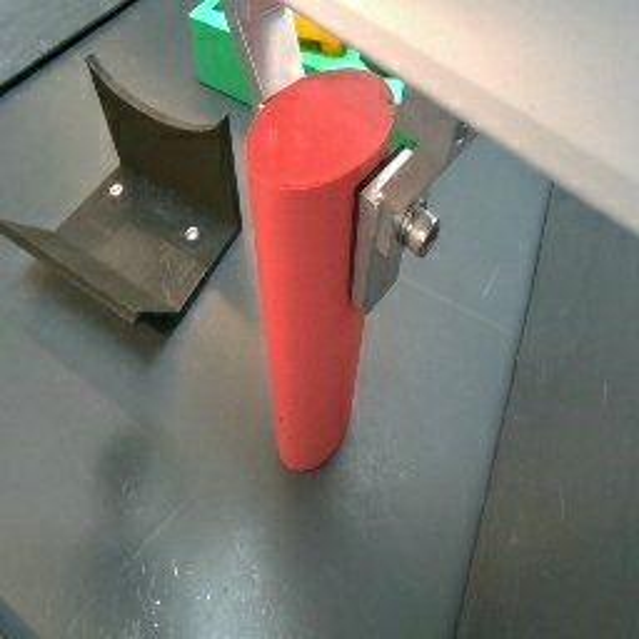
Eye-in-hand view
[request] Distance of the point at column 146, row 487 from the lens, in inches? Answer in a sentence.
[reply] The depth at the point at column 146, row 487 is 9 inches.
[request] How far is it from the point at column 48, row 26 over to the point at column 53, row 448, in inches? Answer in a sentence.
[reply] The actual distance between the point at column 48, row 26 and the point at column 53, row 448 is close to 14 inches.
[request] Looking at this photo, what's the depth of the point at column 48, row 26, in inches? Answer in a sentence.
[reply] The range from the camera to the point at column 48, row 26 is 16 inches.
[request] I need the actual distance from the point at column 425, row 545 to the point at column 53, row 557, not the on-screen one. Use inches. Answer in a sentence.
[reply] The distance separating the point at column 425, row 545 and the point at column 53, row 557 is roughly 8 inches.
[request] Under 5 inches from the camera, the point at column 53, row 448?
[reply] No.
